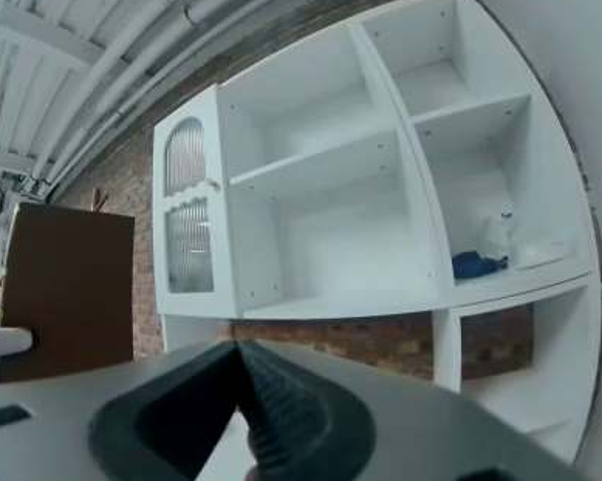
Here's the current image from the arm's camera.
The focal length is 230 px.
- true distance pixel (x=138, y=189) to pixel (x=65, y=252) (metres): 1.263
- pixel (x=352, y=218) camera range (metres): 0.665
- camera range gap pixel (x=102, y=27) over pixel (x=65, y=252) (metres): 0.585
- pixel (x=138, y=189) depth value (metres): 1.170
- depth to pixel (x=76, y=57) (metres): 0.739
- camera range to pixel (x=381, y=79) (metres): 0.426
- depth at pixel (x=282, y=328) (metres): 0.795
